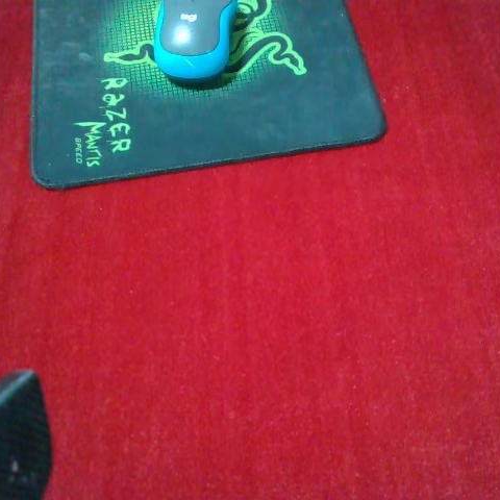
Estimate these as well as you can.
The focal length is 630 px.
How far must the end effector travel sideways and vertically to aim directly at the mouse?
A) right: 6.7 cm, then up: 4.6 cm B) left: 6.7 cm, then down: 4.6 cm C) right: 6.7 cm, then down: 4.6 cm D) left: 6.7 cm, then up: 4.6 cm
D) left: 6.7 cm, then up: 4.6 cm
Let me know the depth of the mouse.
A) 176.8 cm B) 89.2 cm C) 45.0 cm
C) 45.0 cm
